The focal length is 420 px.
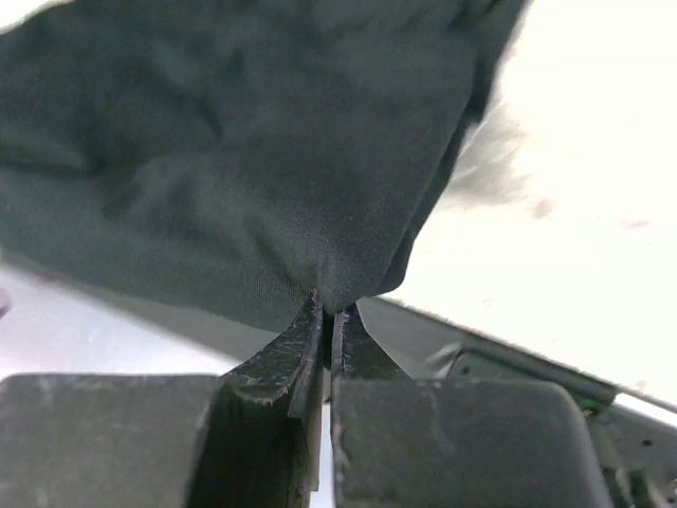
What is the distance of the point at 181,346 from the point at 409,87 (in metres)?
0.331

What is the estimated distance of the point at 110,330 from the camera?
0.428 meters

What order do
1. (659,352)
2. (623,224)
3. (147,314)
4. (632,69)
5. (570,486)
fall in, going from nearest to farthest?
1. (570,486)
2. (632,69)
3. (623,224)
4. (659,352)
5. (147,314)

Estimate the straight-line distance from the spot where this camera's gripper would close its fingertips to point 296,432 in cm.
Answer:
9.1

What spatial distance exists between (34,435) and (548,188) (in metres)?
0.295

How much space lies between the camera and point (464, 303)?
1.039ft

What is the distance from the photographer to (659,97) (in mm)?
242

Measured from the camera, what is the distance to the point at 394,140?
192 mm

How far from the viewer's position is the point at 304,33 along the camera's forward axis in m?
0.223

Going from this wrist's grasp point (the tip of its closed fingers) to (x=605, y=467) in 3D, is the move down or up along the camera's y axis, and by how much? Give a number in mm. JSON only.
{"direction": "down", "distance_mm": 104}

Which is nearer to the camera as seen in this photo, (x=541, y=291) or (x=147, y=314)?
(x=541, y=291)

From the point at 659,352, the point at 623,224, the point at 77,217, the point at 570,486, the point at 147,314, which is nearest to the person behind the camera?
the point at 570,486

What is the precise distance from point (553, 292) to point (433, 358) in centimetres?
10.6

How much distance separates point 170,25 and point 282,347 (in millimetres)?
223

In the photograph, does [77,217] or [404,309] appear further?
[404,309]

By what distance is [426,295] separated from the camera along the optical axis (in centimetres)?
32.3

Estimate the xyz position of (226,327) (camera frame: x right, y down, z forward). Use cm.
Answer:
(-11.1, 7.0, 38.4)

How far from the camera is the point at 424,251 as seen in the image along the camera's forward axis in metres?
0.311

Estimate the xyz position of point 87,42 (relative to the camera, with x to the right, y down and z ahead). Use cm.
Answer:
(-14.4, -11.6, 22.8)

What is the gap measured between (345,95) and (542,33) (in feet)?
0.440

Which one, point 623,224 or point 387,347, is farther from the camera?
point 387,347

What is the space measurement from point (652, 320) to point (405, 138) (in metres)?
0.230

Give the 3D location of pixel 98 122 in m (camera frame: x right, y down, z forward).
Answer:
(-0.130, -0.068, 0.215)

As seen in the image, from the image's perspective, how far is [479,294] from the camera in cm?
31.2

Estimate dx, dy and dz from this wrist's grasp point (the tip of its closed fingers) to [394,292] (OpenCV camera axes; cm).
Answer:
(4.2, 1.4, 17.9)

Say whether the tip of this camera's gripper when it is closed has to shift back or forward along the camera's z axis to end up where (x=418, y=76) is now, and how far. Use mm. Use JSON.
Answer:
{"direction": "forward", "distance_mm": 59}

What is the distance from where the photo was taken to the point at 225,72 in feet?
0.740
